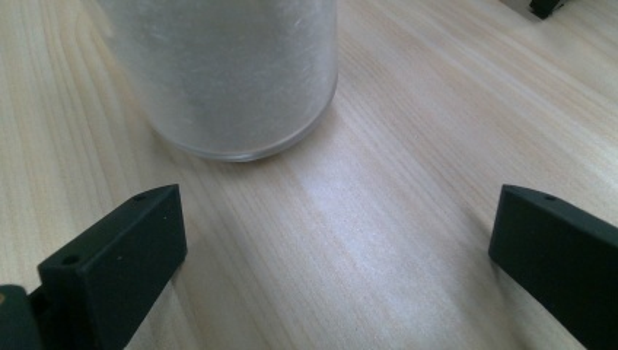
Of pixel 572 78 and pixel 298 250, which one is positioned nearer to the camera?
pixel 298 250

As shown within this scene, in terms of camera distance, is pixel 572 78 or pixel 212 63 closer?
pixel 212 63

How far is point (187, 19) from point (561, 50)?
20.5 cm

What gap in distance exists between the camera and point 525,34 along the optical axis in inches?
7.33

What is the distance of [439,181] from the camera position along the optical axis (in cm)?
13.8

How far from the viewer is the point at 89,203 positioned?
0.435 feet

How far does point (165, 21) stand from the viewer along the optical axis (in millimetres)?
84

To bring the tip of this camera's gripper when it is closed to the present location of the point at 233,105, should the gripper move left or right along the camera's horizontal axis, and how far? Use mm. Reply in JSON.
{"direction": "left", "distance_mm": 35}

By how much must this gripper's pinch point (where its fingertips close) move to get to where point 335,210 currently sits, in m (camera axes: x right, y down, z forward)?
(0.002, 0.008, 0.019)

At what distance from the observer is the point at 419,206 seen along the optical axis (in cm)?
13.3

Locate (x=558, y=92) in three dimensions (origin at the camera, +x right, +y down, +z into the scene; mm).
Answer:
(132, -43, 165)

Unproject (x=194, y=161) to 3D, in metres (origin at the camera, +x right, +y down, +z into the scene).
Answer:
(-0.051, -0.006, 0.141)

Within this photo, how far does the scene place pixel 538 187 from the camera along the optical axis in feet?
0.45

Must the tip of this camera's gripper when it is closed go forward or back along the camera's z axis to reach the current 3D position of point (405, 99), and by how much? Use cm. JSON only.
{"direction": "forward", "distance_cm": 4.7}

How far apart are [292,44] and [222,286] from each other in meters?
0.09

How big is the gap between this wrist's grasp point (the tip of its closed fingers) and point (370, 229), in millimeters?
27

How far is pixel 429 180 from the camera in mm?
139

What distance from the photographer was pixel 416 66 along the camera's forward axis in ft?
0.56

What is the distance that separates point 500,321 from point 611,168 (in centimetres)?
9.5

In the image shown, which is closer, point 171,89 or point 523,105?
point 171,89

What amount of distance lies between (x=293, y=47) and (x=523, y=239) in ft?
0.29

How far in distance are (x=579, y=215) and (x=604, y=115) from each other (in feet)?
0.42

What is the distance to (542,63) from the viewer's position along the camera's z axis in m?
0.17

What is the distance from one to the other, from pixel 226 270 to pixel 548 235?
0.331ft

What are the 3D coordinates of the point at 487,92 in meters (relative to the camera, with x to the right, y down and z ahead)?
(0.093, -0.043, 0.163)
